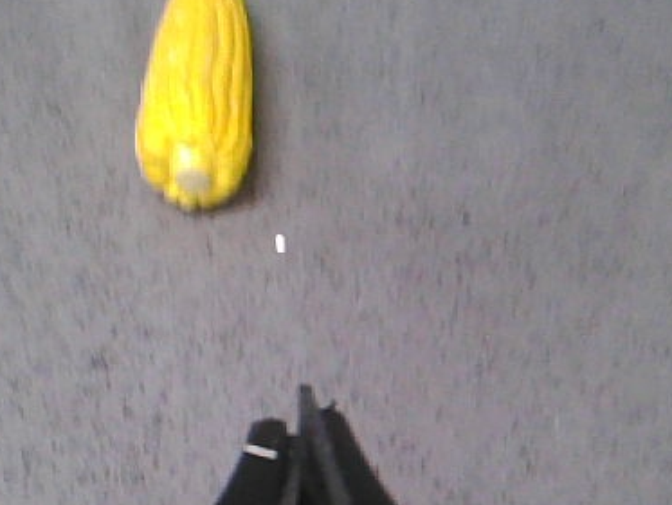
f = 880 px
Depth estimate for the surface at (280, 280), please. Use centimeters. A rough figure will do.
37 cm from the camera.
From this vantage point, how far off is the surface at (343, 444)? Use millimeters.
Roughly 104 mm.
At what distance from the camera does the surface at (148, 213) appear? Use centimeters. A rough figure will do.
39 cm from the camera.
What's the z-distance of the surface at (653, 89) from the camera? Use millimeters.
Estimated at 460 mm.
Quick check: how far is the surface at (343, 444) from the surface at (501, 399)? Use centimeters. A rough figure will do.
Just about 24 cm.
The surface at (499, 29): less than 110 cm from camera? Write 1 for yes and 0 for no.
1
